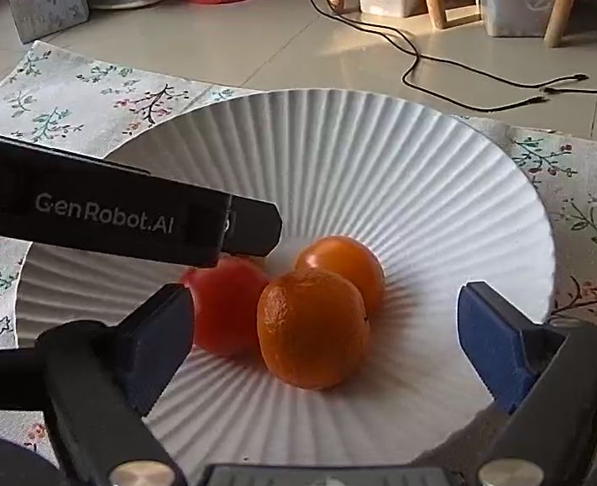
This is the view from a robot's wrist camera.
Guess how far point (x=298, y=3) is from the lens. Roughly 127.8 centimeters from the viewpoint.
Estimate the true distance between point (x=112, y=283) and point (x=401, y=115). They're about 15.2 centimeters apart.
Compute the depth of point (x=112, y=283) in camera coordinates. It's 25.6 centimeters away.
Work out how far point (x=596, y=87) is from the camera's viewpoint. The depth is 93.9 centimeters.
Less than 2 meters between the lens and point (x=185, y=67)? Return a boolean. true
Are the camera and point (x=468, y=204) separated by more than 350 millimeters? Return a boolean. false
